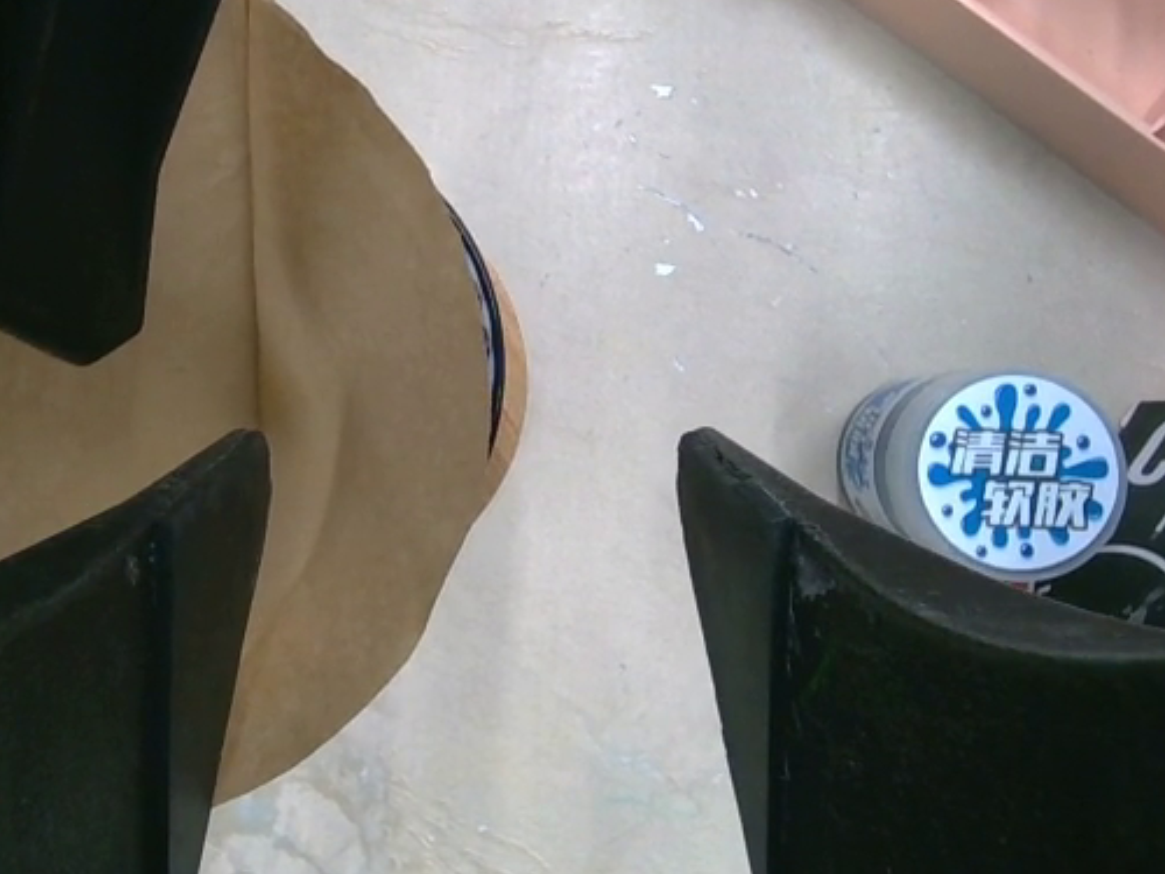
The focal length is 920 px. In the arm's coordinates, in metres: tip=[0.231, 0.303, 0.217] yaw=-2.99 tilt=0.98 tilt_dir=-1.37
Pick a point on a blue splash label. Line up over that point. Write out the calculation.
Blue splash label: pixel (1012, 464)
Spot straight below the gripper: (472, 447)
Gap right in the image ≈ 0.152 m
Gap up in the image ≈ -0.008 m
Image right, in the arm's axes = (cos(yaw), sin(yaw)) = (cos(-2.99), sin(-2.99)) = (-0.989, -0.151)
Image up, in the arm's axes = (-sin(yaw), cos(yaw)) = (0.151, -0.989)
Move = gap right · image right + gap up · image up = 0.152 · (-0.989, -0.151) + (-0.008) · (0.151, -0.989) = (-0.152, -0.015) m
Goal = tip + move = (0.231, 0.303) + (-0.152, -0.015) = (0.079, 0.288) m
Distance to move = √((-0.152)² + (-0.015)²) = 0.153 m
Lined up already (within 0.02 m)? 0.153 ≥ 0.02, so no
